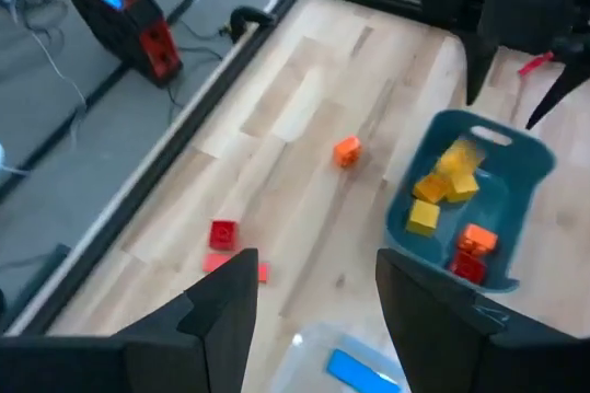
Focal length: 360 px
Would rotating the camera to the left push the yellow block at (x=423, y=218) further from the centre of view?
yes
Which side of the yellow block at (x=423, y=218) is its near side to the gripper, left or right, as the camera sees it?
left
